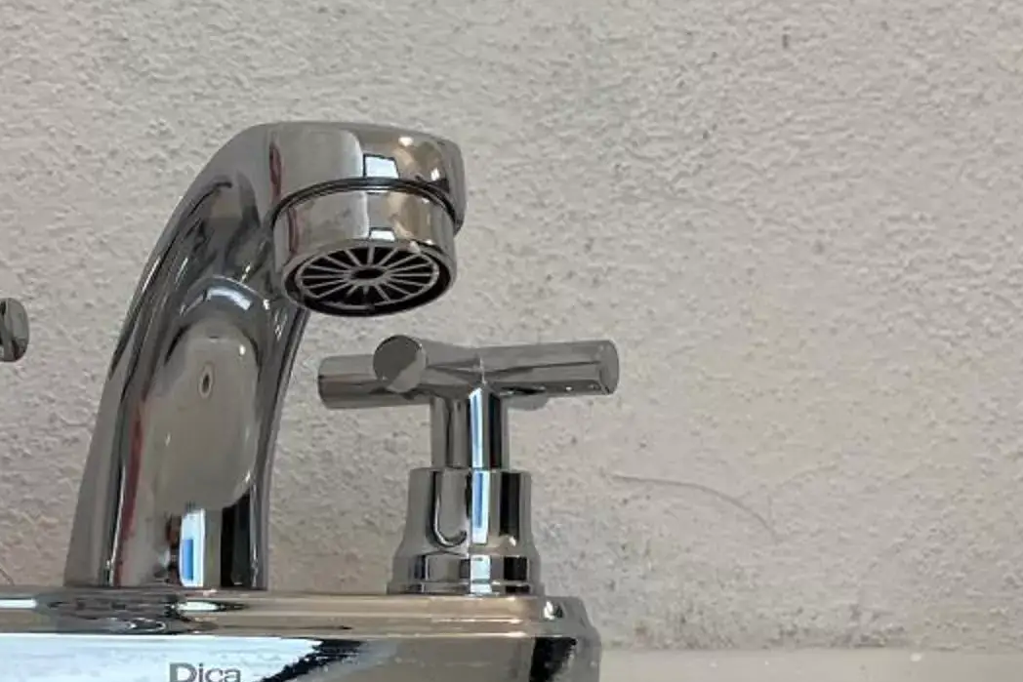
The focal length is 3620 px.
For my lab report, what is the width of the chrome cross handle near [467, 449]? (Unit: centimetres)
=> about 6.7cm
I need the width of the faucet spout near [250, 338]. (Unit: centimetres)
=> about 3.9cm
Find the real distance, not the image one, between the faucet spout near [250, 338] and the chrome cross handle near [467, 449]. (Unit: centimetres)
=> about 5.7cm
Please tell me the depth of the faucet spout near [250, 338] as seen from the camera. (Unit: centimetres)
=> about 81.1cm
